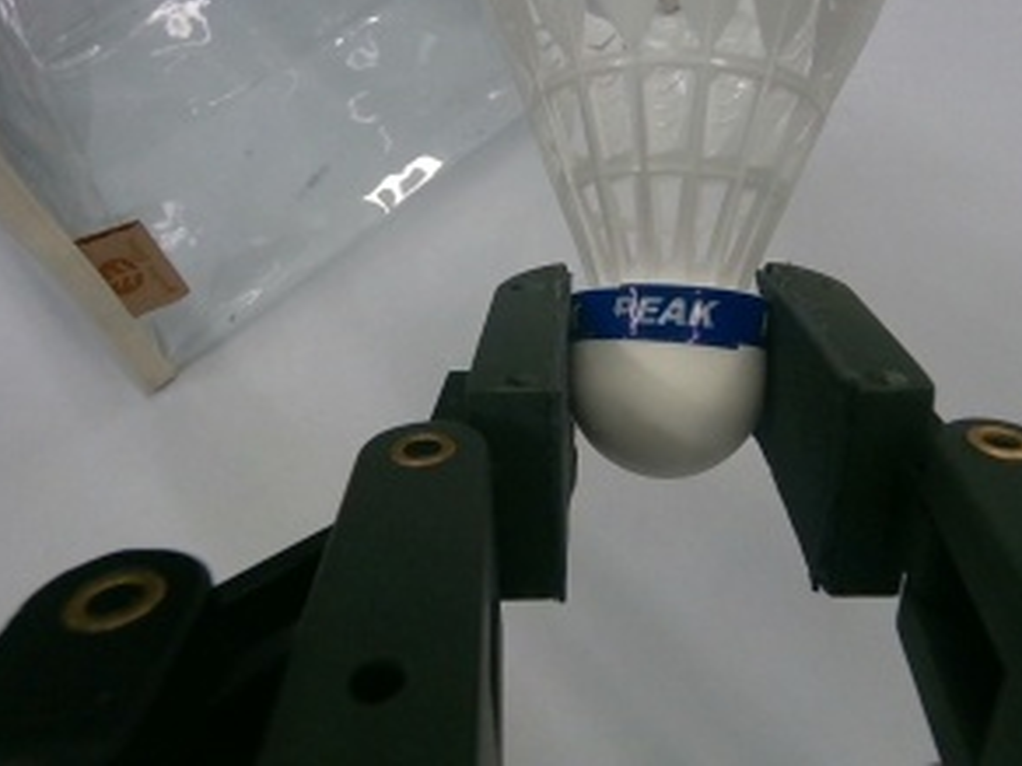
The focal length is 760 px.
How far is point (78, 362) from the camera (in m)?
0.260
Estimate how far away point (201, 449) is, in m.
0.238
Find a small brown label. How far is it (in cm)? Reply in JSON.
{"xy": [124, 253], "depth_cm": 21.6}
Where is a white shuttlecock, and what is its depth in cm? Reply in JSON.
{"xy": [687, 29], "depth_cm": 9.2}
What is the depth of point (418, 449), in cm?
7.5
